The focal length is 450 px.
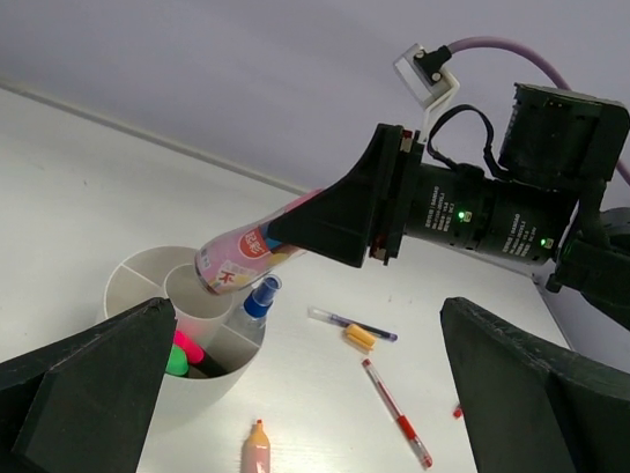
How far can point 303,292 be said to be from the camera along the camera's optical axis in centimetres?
62.8

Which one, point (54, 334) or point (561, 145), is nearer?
point (561, 145)

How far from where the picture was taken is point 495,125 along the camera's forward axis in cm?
79.0

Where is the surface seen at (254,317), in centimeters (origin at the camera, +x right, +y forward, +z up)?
(-5.4, 40.4, -7.3)

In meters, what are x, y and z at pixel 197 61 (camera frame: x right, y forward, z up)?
(-0.171, 0.670, 0.253)

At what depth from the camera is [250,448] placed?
42.9cm

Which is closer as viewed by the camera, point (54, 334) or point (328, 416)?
point (54, 334)

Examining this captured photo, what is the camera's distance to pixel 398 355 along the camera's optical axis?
631mm

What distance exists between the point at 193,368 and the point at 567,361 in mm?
351

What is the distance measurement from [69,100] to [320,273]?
455 millimetres

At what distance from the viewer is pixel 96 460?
100 millimetres

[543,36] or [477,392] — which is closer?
[477,392]

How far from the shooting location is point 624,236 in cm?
26.9

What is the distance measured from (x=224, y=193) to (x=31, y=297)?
1.042ft

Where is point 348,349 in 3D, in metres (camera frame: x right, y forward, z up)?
(0.044, 0.592, -0.150)

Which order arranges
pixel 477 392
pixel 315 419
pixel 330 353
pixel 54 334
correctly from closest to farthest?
pixel 477 392, pixel 54 334, pixel 315 419, pixel 330 353

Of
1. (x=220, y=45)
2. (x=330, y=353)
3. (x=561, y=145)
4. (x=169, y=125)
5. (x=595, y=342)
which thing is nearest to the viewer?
(x=561, y=145)

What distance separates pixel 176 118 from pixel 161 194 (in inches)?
6.47

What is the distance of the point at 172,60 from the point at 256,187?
22.1 cm

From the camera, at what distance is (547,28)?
0.682 metres

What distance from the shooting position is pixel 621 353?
854 mm

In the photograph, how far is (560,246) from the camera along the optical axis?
0.297m

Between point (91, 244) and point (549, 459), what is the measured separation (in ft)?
1.731
